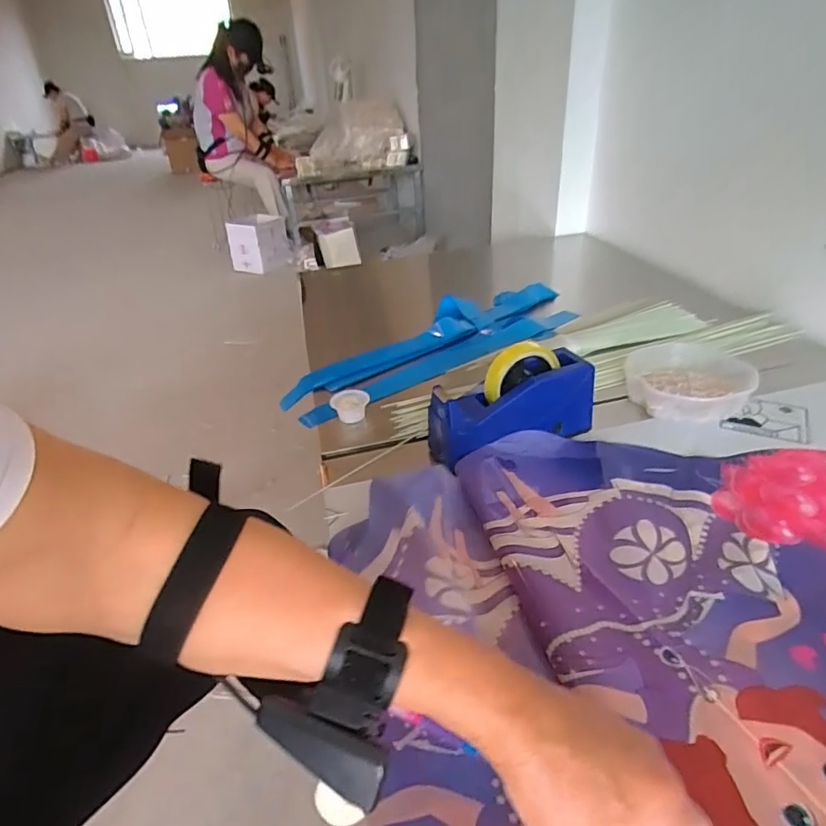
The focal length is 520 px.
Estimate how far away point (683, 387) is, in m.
0.700
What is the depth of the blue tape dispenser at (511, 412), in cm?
64.1
